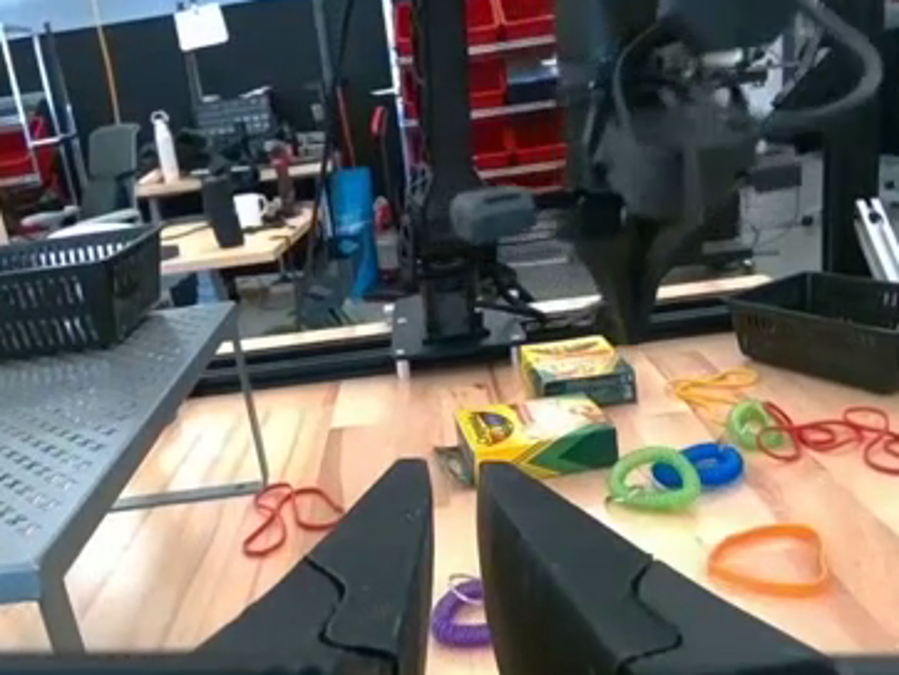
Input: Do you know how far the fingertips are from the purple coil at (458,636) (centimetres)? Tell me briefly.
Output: The gap from the gripper tips to the purple coil at (458,636) is around 30.3 centimetres.
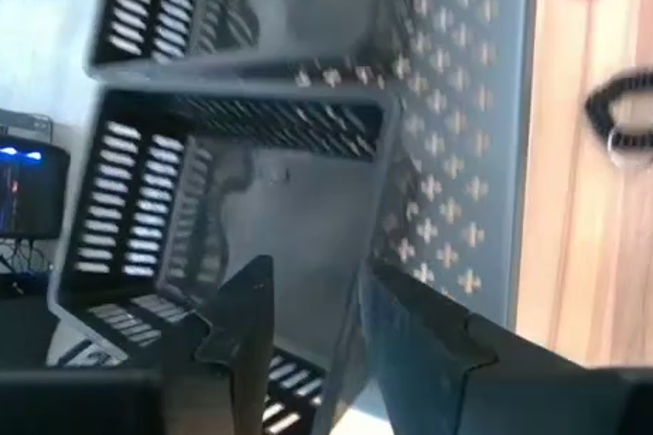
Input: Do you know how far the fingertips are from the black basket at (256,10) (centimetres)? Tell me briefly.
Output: The gap from the gripper tips to the black basket at (256,10) is around 16.6 centimetres.
